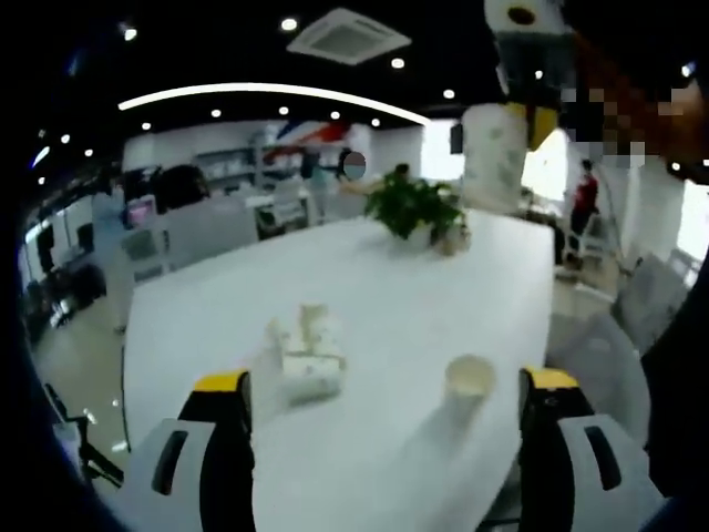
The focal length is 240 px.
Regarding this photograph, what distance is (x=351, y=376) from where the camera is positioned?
0.373 meters

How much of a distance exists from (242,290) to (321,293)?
0.843ft

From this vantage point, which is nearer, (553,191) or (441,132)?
(553,191)

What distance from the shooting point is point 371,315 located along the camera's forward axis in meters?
0.539

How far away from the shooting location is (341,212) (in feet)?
5.928

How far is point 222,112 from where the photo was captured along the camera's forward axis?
10.338ft

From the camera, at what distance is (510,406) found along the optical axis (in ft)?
0.963

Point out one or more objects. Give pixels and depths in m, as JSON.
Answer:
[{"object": "white table", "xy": [388, 288], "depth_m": 0.657}]

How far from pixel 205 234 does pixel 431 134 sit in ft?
19.322

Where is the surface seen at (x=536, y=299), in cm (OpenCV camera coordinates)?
(46.7, 8.2, 58.8)

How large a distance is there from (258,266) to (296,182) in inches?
96.22

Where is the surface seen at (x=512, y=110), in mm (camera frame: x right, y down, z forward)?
(116, -141, 145)

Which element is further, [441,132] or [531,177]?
[441,132]

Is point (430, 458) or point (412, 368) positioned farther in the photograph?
point (412, 368)

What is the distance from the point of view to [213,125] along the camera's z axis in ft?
10.376

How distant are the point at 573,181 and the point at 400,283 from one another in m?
5.309

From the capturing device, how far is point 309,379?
0.303m

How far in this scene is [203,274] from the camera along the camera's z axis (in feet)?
2.375
